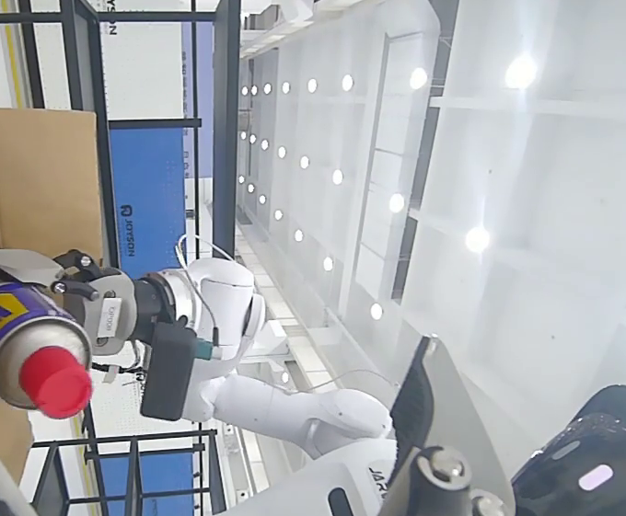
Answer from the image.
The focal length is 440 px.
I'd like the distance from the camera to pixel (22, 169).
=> 0.353 metres.
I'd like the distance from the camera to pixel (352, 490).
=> 0.514 metres.
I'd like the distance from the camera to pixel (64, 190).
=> 0.387 metres.
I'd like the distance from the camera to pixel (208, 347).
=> 0.316 metres.
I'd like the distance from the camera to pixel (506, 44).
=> 4.712 metres.
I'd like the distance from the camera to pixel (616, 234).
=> 3.970 metres.
